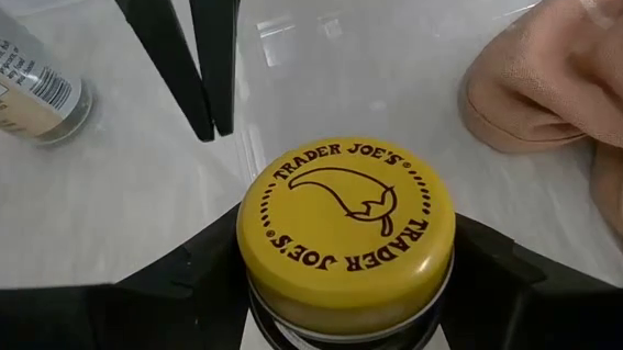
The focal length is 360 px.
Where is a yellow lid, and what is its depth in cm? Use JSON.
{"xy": [346, 222], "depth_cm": 7.4}
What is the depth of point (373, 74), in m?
0.23
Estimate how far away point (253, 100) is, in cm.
23.6
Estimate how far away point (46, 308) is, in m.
0.04
